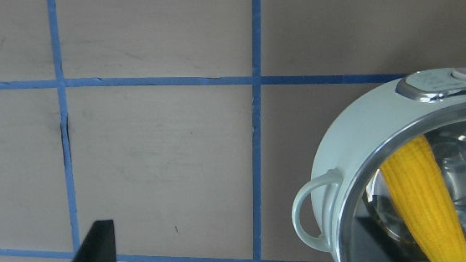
Where is the pot at <349, 137> left-right relative to the gripper fingers, and how far, in centimeters? Return JSON. Use signs: + is right.
Answer: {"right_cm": 12.6}
How far is the pot at <349, 137> from me, looking through this camera, in centimeters? Return JSON.
Answer: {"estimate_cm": 36.2}
